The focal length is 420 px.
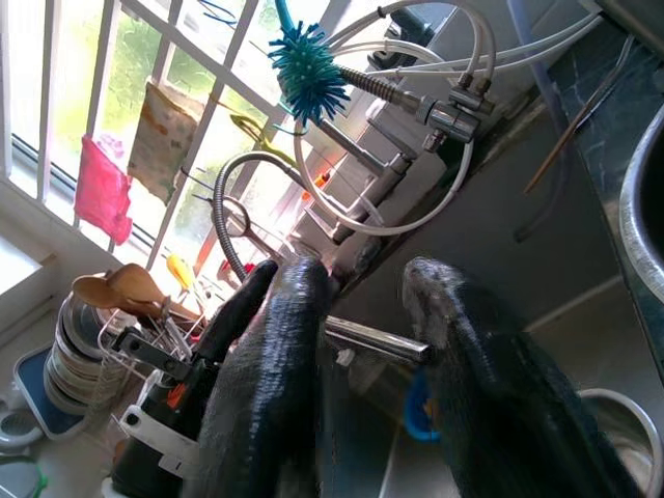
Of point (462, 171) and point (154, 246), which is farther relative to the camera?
point (154, 246)

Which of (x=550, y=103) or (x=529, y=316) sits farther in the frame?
(x=529, y=316)

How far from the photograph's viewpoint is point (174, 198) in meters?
0.795

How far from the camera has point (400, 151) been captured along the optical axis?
0.530 meters

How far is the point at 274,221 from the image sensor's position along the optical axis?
0.759 meters

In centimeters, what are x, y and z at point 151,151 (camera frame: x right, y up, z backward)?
(-33.6, 17.2, -75.8)

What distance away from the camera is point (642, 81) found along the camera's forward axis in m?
0.247

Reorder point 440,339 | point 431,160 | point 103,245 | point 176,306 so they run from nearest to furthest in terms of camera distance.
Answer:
point 440,339, point 431,160, point 176,306, point 103,245

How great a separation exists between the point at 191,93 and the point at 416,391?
0.617m

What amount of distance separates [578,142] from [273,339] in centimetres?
28.8

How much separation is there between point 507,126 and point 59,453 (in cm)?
124.2

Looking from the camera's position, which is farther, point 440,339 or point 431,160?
point 431,160

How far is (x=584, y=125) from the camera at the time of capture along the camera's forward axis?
0.282 metres

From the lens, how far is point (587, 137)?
0.869 feet

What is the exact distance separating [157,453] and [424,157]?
0.469 meters

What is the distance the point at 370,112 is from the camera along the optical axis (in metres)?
0.549

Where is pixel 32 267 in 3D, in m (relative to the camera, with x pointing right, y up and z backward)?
(-0.743, -0.059, -1.000)

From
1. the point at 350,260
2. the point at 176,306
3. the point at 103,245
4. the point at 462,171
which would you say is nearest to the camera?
the point at 462,171

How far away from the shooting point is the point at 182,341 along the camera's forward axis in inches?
30.88

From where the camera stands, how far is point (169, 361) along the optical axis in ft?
0.676

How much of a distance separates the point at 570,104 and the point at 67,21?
86.0 cm

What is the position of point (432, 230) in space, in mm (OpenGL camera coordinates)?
(136, 17, -548)

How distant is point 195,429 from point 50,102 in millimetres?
868
